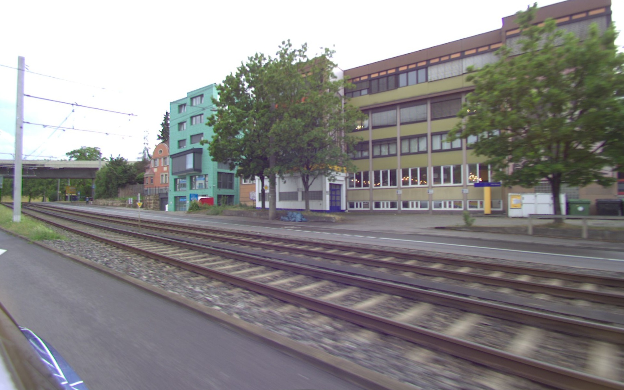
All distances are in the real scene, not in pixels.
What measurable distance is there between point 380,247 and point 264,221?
60.3 feet

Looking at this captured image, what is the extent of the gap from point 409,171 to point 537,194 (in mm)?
11423

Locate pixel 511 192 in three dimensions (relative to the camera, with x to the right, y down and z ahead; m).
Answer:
(15.99, -0.11, 25.40)

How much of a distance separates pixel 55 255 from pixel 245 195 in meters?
37.6

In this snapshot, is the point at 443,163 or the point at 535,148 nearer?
the point at 535,148

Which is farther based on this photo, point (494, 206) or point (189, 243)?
point (494, 206)

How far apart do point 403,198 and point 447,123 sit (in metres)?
8.25

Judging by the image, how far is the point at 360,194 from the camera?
36.1 meters

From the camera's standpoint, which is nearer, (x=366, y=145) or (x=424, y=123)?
(x=424, y=123)

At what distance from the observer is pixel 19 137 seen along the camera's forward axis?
18.4 m

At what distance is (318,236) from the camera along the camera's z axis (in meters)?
14.9

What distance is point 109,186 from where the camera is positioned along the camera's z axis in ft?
212

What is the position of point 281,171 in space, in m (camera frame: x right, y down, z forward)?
(-1.95, -1.69, 24.53)

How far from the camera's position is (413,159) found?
1297 inches

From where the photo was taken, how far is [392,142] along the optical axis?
1349 inches

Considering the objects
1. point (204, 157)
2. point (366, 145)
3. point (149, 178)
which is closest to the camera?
point (366, 145)

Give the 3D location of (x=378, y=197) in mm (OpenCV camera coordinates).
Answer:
(7711, 369, 35014)

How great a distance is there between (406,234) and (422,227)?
8.15 ft

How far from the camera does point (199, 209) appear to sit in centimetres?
4013

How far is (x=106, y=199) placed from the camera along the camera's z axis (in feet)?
228

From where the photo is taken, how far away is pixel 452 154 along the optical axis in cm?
3092

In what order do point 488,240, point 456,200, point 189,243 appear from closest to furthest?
point 189,243
point 488,240
point 456,200

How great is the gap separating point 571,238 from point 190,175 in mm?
46542
